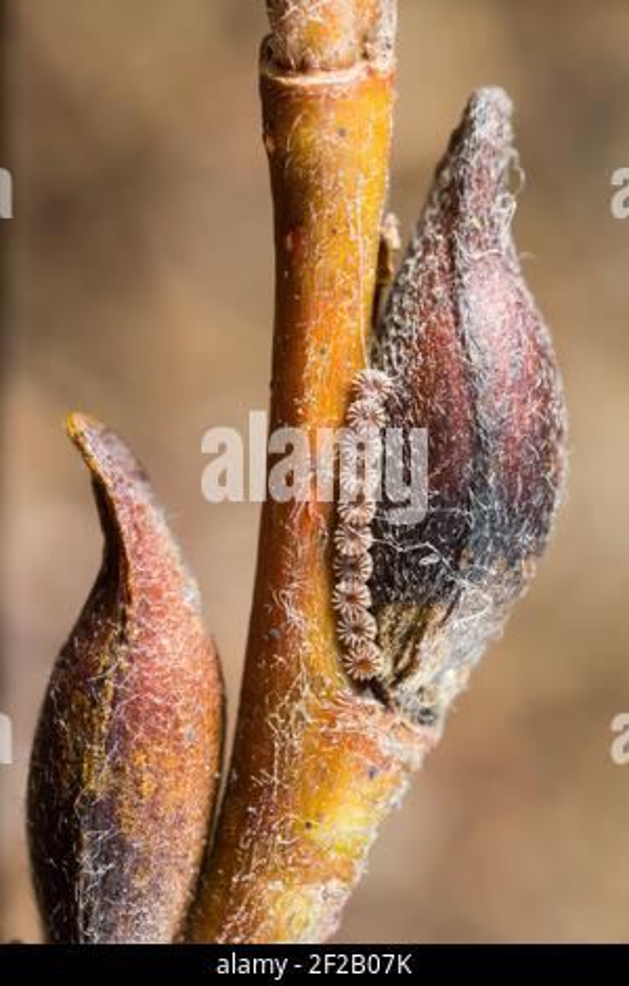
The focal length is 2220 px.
<question>Guess how far the orange-brown stem near column 292, row 634 is from the lens.</question>
<answer>3.6 cm</answer>
<question>What is the distance between the camera and the cluster of moth eggs near column 359, row 527?</question>
<answer>3.6 cm</answer>
<question>Let me check the distance from the orange-brown stem near column 292, row 634 to the cluster of moth eggs near column 359, row 527.</question>
<answer>0.2 cm</answer>
